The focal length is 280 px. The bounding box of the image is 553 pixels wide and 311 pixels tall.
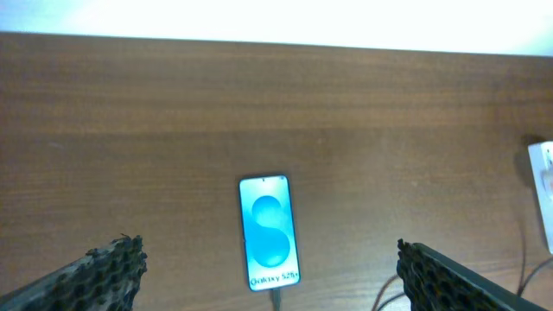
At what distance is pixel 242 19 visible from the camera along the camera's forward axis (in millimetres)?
411

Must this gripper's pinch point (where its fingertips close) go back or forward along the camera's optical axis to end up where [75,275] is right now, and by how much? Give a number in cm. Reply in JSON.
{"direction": "back", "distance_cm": 2.7}

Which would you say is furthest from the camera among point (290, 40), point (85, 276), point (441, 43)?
point (441, 43)

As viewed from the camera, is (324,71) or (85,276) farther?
(324,71)

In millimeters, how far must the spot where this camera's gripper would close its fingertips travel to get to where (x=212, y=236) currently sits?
326

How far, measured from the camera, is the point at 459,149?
0.51 metres

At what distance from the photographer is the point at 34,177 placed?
1.201 feet

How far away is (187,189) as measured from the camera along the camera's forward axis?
1.321 feet

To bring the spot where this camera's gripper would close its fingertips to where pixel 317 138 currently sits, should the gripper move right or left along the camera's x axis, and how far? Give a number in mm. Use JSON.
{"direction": "right", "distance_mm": 67}

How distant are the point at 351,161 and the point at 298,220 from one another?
0.432 ft

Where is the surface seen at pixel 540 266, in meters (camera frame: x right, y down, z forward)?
(0.475, 0.199, 0.502)

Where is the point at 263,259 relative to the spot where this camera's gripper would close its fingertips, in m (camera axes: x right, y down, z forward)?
(-0.019, 0.113, 0.303)

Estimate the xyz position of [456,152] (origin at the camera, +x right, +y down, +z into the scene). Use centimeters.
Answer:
(32.8, -0.6, 50.9)

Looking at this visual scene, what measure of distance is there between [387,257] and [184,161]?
349mm

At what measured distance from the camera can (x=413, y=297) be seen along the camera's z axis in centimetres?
9.1

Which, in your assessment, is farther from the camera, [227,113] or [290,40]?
[290,40]

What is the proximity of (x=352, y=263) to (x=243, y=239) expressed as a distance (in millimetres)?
173

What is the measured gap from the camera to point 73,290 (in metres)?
0.07

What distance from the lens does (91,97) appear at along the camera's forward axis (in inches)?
15.67

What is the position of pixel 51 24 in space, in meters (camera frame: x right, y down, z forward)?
(-0.312, -0.182, 0.384)

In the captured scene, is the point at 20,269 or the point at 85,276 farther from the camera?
the point at 20,269

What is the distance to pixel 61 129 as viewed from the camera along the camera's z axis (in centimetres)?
38.3

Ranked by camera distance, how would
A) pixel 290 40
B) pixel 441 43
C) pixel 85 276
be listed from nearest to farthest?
1. pixel 85 276
2. pixel 290 40
3. pixel 441 43

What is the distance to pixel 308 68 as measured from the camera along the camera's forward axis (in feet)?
1.57

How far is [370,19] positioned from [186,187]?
37.7cm

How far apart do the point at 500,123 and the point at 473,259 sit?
26.8 cm

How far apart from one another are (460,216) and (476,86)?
258 millimetres
